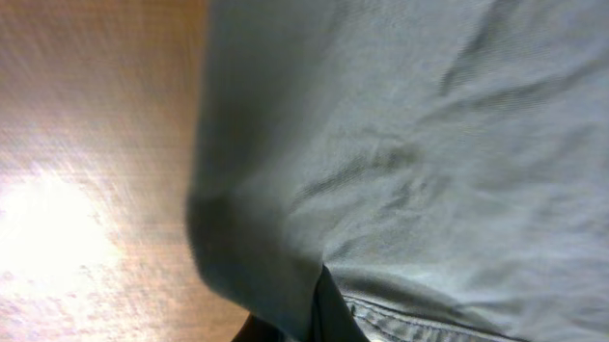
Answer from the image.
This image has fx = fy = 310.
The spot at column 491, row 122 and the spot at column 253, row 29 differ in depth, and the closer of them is the spot at column 253, row 29.
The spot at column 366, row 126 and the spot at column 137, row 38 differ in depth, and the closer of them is the spot at column 137, row 38.
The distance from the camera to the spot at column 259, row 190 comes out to 95 millimetres.
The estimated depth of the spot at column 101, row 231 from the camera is 94 millimetres.
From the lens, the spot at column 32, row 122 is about 77 millimetres away.
